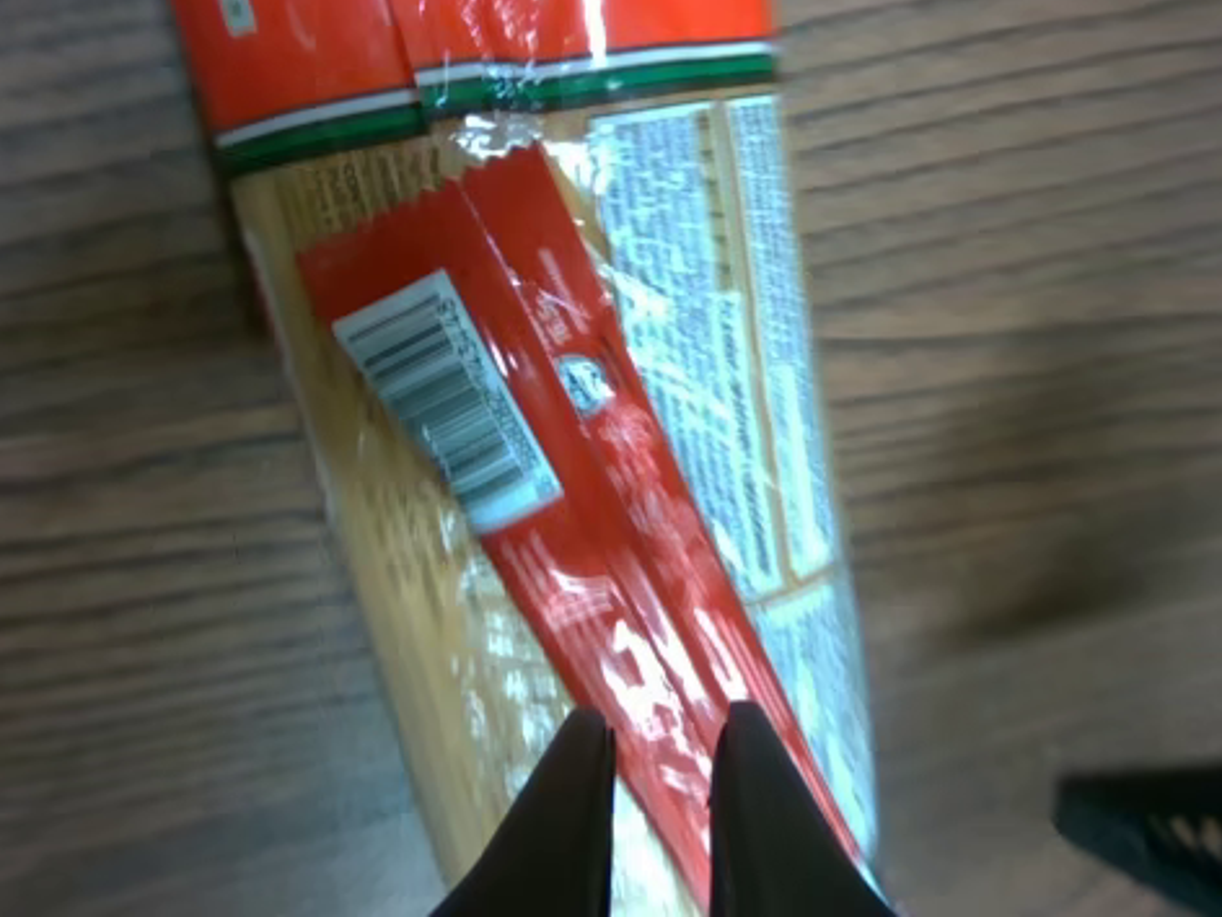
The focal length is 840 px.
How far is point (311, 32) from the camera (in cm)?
10.1
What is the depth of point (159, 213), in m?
0.129
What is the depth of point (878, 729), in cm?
19.5
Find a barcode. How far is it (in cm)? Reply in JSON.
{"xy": [415, 345], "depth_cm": 10.7}
